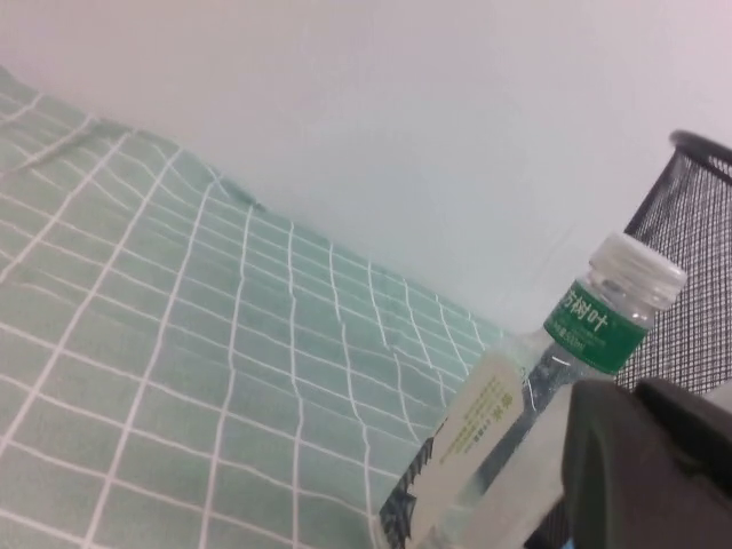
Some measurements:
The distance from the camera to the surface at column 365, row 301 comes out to 0.698 m.
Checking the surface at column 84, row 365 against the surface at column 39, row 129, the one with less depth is the surface at column 84, row 365.
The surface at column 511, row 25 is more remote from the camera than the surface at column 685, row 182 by 0.291 m.
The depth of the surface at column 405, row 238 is 0.816 m.
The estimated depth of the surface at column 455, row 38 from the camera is 0.720 m.
